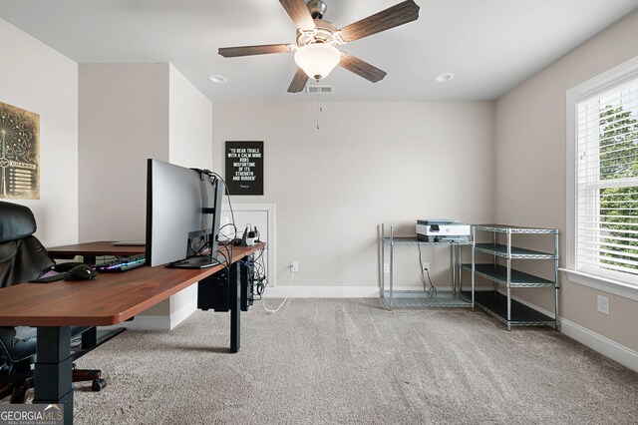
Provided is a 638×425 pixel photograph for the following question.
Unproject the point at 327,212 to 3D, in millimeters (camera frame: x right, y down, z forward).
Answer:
(103, -6, 3260)

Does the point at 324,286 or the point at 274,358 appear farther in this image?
the point at 324,286

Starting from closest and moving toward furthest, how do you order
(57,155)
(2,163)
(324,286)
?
(2,163), (57,155), (324,286)

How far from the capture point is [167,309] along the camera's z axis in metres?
2.36

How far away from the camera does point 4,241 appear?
1497 mm

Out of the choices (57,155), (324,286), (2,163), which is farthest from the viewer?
(324,286)

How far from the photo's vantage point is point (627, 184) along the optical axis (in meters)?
1.88

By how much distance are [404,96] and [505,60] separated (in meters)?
1.00

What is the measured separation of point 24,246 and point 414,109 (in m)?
3.62

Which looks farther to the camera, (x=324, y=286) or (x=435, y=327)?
(x=324, y=286)

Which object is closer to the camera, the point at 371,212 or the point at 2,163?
the point at 2,163

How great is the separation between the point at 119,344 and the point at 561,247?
3718 mm

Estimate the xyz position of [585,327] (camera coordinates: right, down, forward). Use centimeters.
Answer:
(207, 89, 209)

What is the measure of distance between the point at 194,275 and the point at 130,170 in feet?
6.19

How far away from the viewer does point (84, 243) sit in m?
2.31

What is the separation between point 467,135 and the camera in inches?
127

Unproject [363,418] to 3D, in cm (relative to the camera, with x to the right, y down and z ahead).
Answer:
(22, 104, 136)

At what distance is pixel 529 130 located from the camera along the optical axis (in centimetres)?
268

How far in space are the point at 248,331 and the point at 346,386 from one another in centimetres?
104

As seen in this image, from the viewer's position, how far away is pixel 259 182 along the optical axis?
3236mm

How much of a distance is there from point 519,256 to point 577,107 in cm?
130

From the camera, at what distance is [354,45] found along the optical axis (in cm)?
212

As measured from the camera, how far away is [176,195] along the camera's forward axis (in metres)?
1.17
